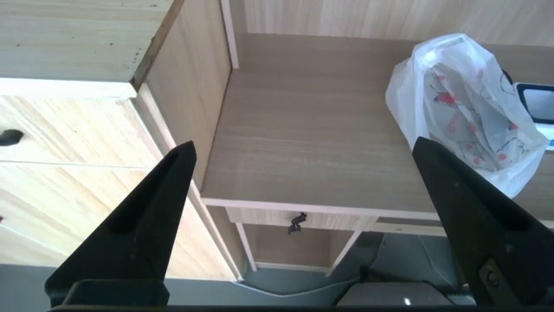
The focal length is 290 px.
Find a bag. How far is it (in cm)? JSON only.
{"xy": [468, 99], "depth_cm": 56.6}
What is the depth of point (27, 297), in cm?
104.1
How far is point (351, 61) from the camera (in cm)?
65.9
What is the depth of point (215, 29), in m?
0.499
